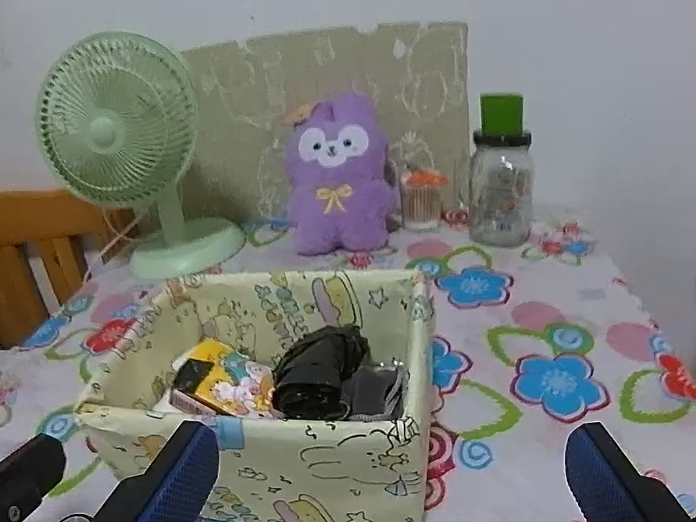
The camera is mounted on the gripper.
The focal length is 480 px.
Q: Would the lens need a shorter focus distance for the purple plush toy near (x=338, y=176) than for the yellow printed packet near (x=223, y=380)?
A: no
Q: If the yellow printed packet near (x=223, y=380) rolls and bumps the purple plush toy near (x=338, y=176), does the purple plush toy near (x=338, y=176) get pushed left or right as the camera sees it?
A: right
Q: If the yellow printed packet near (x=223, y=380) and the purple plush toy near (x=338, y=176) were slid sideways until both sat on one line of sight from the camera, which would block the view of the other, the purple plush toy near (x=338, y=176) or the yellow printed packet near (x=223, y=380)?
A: the yellow printed packet
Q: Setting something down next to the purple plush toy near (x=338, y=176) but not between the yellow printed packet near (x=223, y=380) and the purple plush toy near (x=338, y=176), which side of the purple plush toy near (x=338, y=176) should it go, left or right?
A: right
